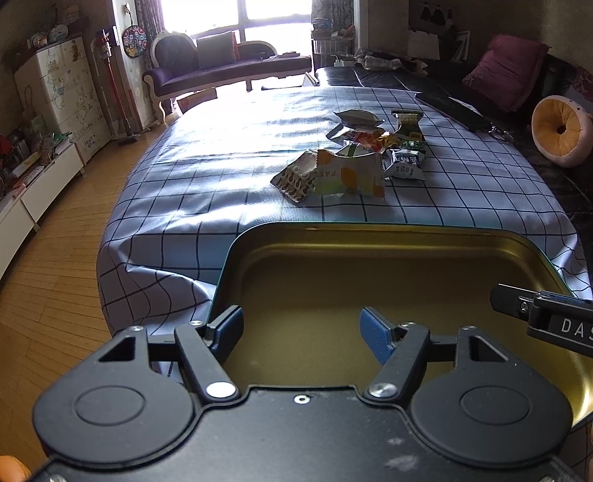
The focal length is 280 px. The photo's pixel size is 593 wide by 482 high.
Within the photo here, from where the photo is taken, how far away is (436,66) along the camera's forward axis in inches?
66.30

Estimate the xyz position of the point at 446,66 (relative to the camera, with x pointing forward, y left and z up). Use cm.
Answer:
(169.0, -115.5, 143.9)

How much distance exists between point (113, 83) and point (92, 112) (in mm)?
367

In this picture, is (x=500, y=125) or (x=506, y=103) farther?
(x=506, y=103)

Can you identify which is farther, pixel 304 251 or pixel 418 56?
pixel 418 56

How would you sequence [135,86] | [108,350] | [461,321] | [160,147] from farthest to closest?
1. [135,86]
2. [160,147]
3. [461,321]
4. [108,350]

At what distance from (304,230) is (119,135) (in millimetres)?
2909

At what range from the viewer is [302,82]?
1952 mm

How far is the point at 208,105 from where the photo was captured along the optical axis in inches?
20.82

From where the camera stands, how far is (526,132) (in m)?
1.002

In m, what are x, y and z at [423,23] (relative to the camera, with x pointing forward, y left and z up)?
(1.654, -1.033, 1.898)

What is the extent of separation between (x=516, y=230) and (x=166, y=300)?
0.389 metres

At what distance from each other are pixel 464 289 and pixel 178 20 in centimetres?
351.5

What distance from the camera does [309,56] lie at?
2.281 m

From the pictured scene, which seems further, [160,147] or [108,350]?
[160,147]

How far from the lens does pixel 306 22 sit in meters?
2.266

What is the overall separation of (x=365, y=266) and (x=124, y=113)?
2.847 metres

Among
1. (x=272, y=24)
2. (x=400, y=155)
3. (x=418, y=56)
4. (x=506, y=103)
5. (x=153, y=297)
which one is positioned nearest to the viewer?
(x=153, y=297)

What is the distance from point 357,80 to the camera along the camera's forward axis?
1567 millimetres

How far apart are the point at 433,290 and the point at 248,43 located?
3080 millimetres

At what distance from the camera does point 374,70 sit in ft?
5.512

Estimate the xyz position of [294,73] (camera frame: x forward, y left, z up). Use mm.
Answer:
(2329, 91, 1646)

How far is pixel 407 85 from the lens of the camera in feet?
4.578
